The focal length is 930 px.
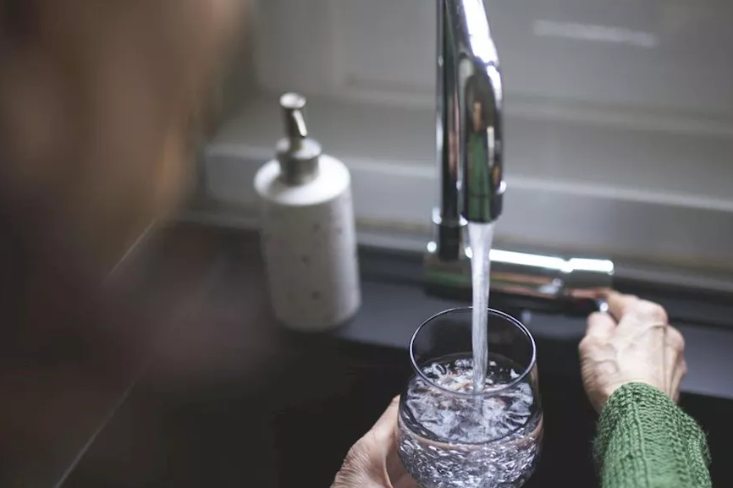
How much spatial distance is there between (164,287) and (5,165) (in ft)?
1.00

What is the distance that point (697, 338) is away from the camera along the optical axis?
3.08 ft

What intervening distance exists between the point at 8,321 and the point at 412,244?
47cm

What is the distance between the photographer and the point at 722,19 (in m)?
1.00

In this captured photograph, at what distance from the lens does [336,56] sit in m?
1.15

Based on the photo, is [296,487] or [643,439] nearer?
[643,439]

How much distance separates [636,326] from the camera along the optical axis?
2.88 ft

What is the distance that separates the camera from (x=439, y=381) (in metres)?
0.77

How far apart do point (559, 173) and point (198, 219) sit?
433 millimetres

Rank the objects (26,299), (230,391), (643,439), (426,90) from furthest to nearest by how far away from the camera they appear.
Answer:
(426,90) → (230,391) → (26,299) → (643,439)

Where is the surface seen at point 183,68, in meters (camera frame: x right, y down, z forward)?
(-0.20, -0.19, 1.03)

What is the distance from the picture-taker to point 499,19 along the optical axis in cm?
107

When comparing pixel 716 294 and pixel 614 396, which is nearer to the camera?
pixel 614 396

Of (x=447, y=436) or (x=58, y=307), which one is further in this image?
(x=58, y=307)

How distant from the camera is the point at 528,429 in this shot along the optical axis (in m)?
0.71

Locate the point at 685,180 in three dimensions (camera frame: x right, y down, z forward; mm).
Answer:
(355, -71, 1021)

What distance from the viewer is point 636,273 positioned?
102cm

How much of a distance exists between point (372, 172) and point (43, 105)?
1.33 ft

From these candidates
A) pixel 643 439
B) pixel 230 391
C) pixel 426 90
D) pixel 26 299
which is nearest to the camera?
pixel 643 439

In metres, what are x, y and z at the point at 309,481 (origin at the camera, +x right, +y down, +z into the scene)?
(-0.06, 0.23, 0.90)

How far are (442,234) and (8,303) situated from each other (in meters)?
0.39

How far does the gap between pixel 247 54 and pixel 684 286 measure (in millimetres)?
595

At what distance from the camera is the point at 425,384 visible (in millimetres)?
719
